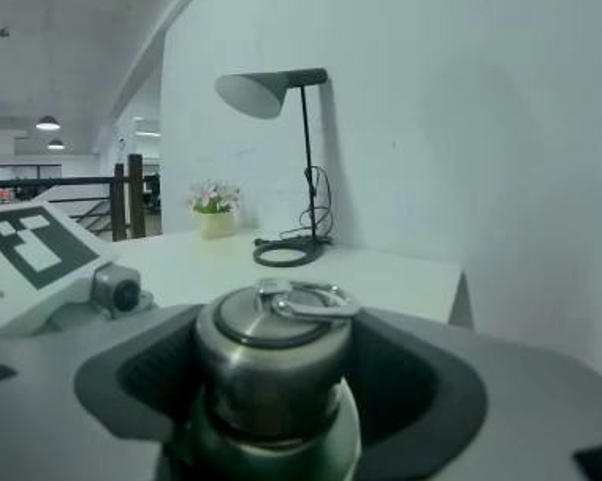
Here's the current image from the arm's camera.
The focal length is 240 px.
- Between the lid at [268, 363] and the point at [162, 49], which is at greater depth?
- The point at [162, 49]
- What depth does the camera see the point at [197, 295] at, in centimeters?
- About 37.2 cm
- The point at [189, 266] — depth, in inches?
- About 19.3 in
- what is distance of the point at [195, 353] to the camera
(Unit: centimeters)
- About 9.5 cm
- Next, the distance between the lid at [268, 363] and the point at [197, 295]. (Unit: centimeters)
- About 33.0 cm
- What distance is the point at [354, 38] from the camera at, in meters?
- About 0.471 m
